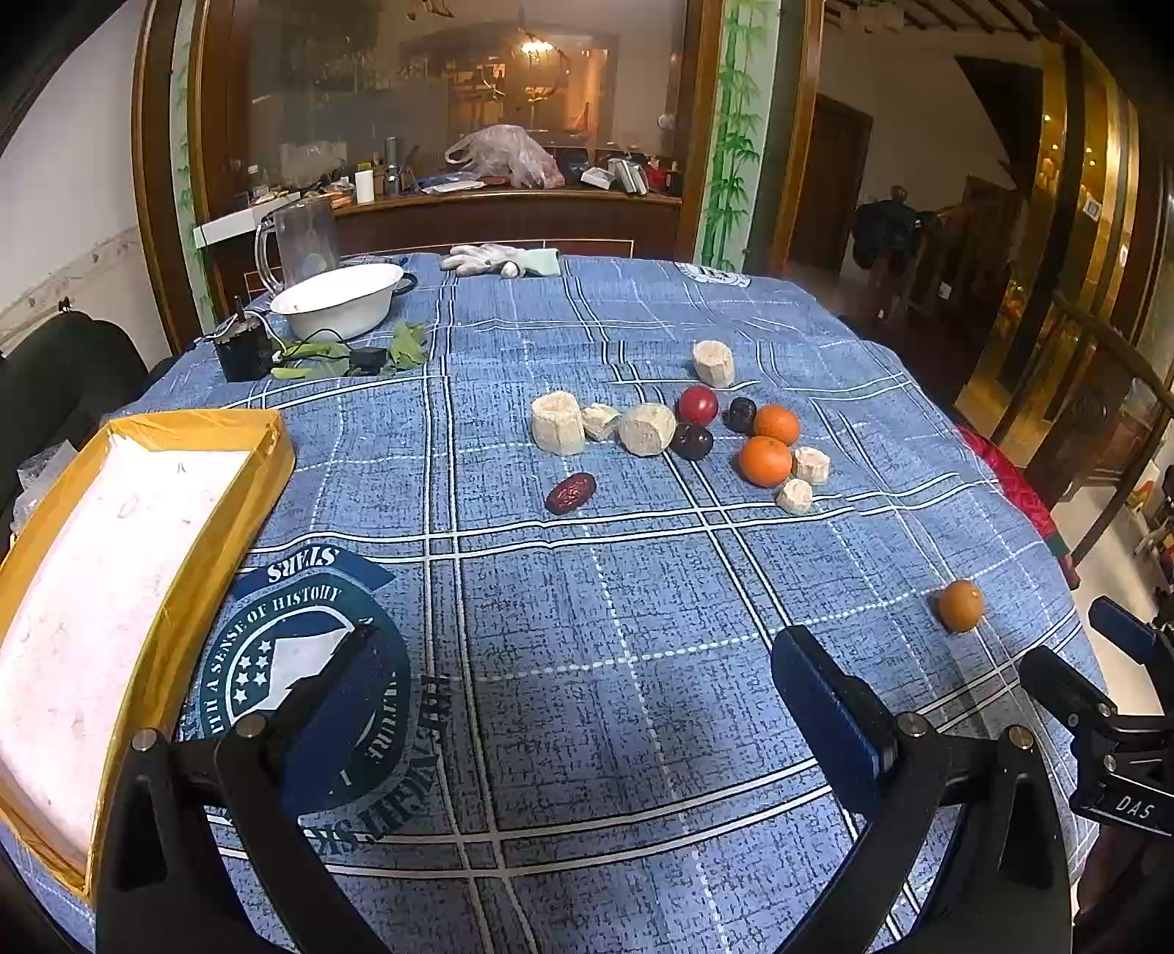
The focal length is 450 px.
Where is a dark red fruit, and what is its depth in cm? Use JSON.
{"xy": [577, 488], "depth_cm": 24.6}
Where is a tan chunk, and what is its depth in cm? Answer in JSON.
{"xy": [556, 422], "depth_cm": 26.8}
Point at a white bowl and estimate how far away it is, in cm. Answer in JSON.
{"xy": [344, 303], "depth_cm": 35.1}
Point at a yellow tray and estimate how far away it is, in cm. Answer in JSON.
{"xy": [246, 498], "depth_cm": 20.3}
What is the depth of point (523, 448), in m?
0.288
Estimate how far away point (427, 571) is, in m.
0.215
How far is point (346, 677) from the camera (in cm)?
7.8
